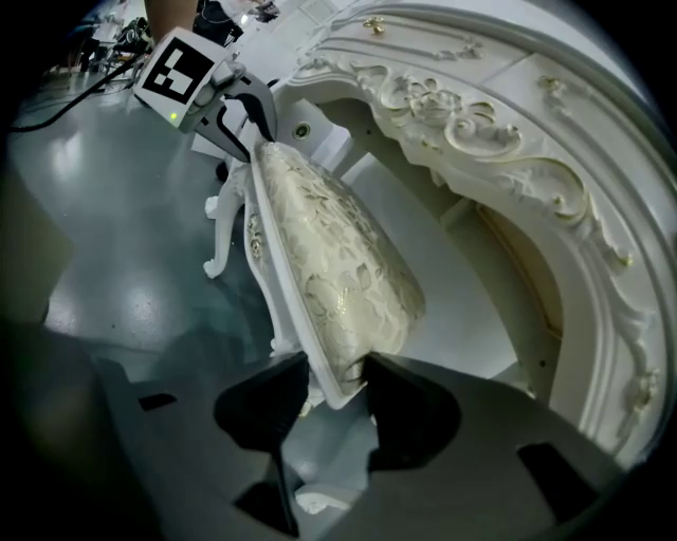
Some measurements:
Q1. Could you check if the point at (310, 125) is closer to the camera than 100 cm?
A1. Yes.

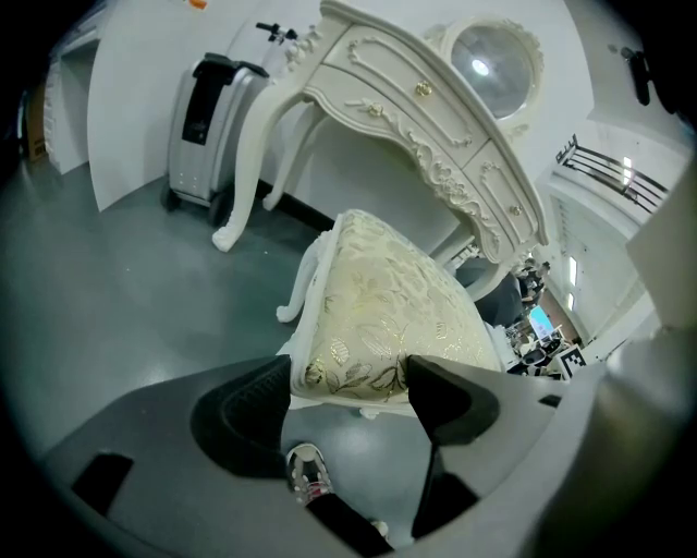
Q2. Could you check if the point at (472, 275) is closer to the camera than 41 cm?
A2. No.

